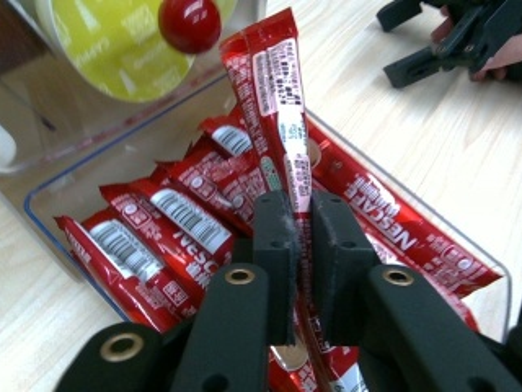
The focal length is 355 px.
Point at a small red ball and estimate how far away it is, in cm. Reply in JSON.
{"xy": [189, 23], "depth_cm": 9.5}
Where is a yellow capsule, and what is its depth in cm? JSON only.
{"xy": [116, 49], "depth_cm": 10.8}
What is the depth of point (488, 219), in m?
0.243
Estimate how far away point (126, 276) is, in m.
0.131
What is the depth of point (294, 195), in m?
0.104
